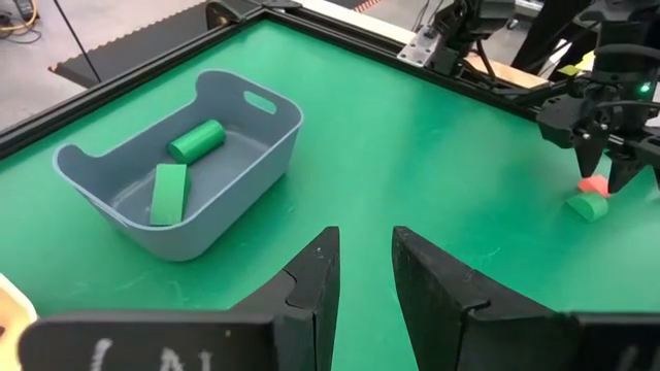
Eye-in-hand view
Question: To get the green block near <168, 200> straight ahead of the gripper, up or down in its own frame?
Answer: Down

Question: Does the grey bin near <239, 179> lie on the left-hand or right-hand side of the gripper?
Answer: Left

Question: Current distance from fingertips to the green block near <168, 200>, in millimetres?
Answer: Roughly 294 millimetres

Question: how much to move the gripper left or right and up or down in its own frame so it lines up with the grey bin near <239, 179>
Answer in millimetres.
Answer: Left by 92 millimetres / down by 37 millimetres

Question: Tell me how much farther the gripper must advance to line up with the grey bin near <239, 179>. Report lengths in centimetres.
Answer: Roughly 17.9 centimetres

